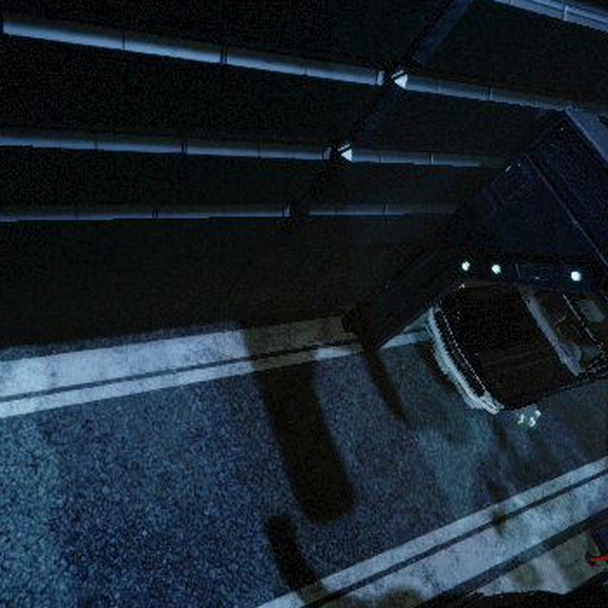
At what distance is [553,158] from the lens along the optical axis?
643cm

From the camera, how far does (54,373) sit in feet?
23.2

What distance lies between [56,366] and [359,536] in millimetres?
4669

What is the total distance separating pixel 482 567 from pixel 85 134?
812 centimetres

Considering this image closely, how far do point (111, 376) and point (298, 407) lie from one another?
9.22 feet

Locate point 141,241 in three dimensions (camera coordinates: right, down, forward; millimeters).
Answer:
(-1675, -651, 5486)

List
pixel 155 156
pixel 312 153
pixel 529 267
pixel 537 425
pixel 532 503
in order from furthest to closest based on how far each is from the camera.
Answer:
pixel 537 425 → pixel 532 503 → pixel 529 267 → pixel 312 153 → pixel 155 156

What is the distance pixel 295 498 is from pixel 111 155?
542 centimetres

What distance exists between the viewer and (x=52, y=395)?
6.93m

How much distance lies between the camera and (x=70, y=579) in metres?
6.15

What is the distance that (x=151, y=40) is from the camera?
3500 millimetres

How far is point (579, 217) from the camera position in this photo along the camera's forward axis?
6.28m

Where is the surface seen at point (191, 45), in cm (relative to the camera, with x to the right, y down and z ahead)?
(-80, -183, 367)

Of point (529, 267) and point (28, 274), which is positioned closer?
point (28, 274)

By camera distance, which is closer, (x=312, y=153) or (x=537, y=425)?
(x=312, y=153)

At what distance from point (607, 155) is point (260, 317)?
17.3ft

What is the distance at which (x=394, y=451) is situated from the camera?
9.04m

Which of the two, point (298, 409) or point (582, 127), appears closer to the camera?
point (582, 127)

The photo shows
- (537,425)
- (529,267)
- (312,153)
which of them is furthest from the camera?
(537,425)

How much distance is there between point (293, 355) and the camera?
9.01 meters

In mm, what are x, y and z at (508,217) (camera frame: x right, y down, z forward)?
(2471, -1102, 6959)

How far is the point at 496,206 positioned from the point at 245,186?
345 cm

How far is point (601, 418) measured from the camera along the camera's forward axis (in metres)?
11.8
